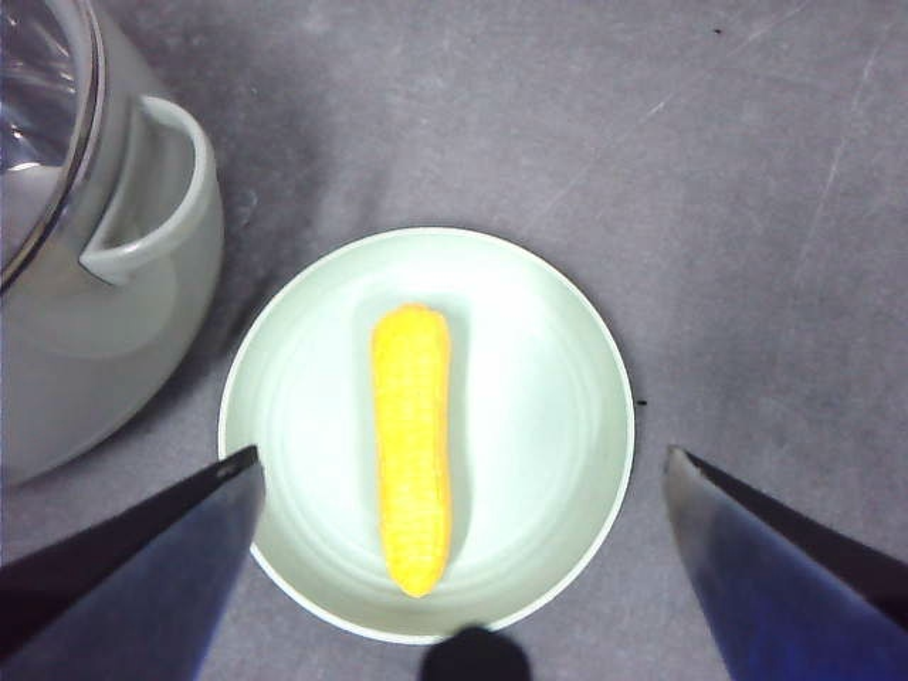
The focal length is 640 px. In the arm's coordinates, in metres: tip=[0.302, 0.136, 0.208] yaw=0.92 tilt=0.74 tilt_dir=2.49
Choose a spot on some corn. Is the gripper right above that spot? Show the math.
Corn: at (413, 447)
Where the gripper would land: (460, 534)
Gap right in the picture ~ -0.022 m
Gap up in the picture ~ 0.034 m
Picture right, in the arm's axes = (cos(yaw), sin(yaw)) = (cos(0.92), sin(0.92)) = (0.606, 0.796)
Picture up, in the arm's axes = (-sin(yaw), cos(yaw)) = (-0.796, 0.606)
Move = gap right * picture right + gap up * picture up = -0.022 * (0.606, 0.796) + 0.034 * (-0.796, 0.606) = (-0.040, 0.003) m
New position = tip + move = (0.302, 0.136) + (-0.040, 0.003) = (0.262, 0.139) m
Distance to move = sqrt((-0.040)**2 + 0.003**2) = 0.040 m
Lined up (within 0.02 m)? 0.040 >= 0.02, so no
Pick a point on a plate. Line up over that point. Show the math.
Plate: at (568, 412)
Where the gripper would land: (460, 534)
Gap right in the picture ~ 0.054 m
Gap up in the picture ~ 0.060 m
Picture right, in the arm's axes = (cos(yaw), sin(yaw)) = (cos(0.92), sin(0.92)) = (0.606, 0.796)
Picture up, in the arm's axes = (-sin(yaw), cos(yaw)) = (-0.796, 0.606)
Move = gap right * picture right + gap up * picture up = 0.054 * (0.606, 0.796) + 0.060 * (-0.796, 0.606) = (-0.015, 0.079) m
New position = tip + move = (0.302, 0.136) + (-0.015, 0.079) = (0.287, 0.215) m
Distance to move = sqrt((-0.015)**2 + 0.079**2) = 0.080 m
Lined up before moving (within 0.02 m)? 0.080 >= 0.02, so no
